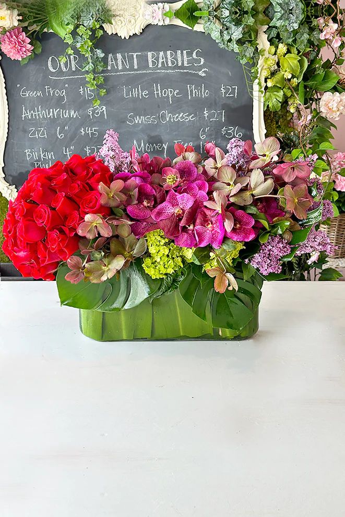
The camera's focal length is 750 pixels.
The 3D distance between the green hydrangea at pixel (164, 256) and the cluster of red roses at pixel (53, 214) comes to 0.20 m.
To grasp the magenta orchid bloom at pixel (174, 213), the gripper must open about 0.07 m.
Taking its longest dimension, the rectangular glass vase measures about 0.33 m.
